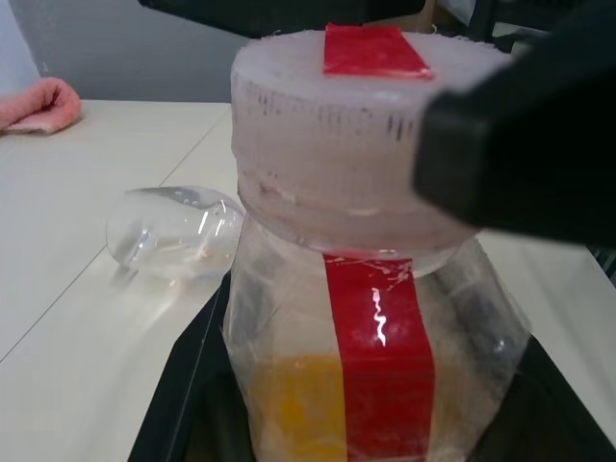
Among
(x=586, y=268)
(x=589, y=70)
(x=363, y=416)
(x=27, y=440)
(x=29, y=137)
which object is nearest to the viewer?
(x=589, y=70)

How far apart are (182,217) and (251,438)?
0.213 meters

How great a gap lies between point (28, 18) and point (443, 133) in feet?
2.788

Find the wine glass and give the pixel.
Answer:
(173, 231)

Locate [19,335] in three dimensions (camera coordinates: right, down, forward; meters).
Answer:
(-0.190, 0.066, 0.246)

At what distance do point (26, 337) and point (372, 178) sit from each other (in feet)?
0.923

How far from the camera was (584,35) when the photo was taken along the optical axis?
0.111 ft

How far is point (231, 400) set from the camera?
58 millimetres

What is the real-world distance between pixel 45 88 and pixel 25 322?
43.2 cm

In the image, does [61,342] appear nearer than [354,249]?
No

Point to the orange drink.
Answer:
(297, 403)

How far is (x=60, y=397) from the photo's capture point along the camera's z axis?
211 mm

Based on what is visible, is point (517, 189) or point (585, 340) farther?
point (585, 340)

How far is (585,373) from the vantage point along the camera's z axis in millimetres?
220

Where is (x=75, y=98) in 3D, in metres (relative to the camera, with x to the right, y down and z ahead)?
(-0.349, -0.204, 0.558)

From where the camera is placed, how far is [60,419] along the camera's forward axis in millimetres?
201

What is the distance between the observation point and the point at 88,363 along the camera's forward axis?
0.228m

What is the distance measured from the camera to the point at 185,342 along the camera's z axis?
6.4 centimetres

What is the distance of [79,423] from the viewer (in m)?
0.199
